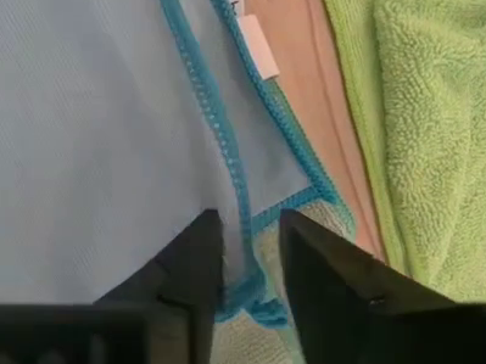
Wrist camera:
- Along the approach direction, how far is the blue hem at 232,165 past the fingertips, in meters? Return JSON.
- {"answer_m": 0.045}
